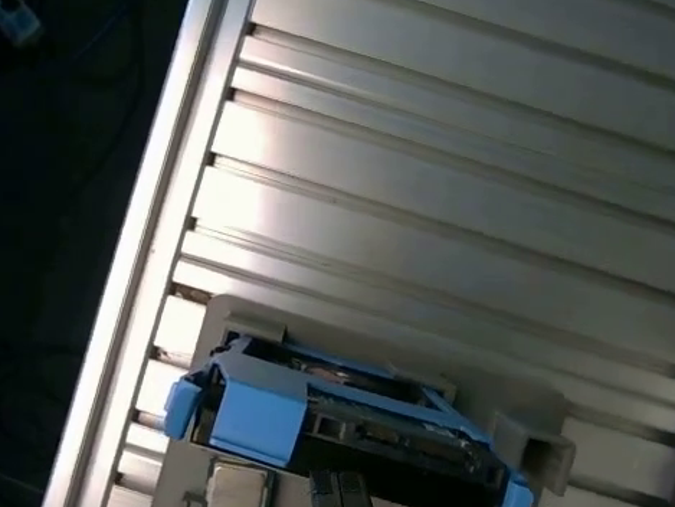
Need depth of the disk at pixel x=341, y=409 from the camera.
~0.191m

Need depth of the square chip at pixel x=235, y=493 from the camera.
~0.310m

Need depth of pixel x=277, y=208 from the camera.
~0.336m

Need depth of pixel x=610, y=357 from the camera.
~0.344m

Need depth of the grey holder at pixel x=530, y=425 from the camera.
~0.309m

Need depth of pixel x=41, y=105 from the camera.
~1.111m

